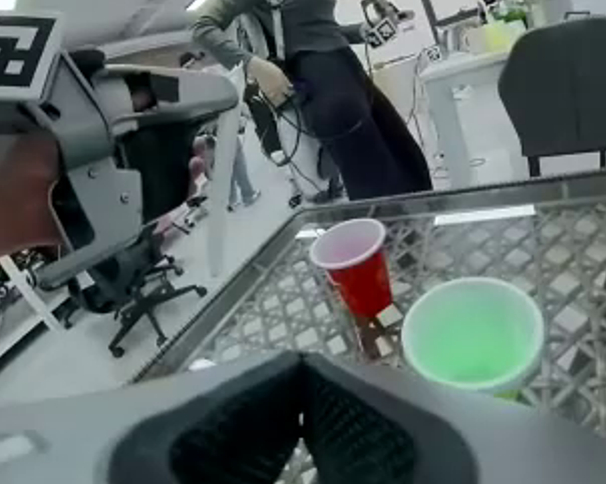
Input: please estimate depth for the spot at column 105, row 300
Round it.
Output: Estimated at 1.4 m.
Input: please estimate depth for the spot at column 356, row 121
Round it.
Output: Estimated at 0.9 m.
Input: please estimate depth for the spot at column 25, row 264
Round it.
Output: Estimated at 2.3 m.
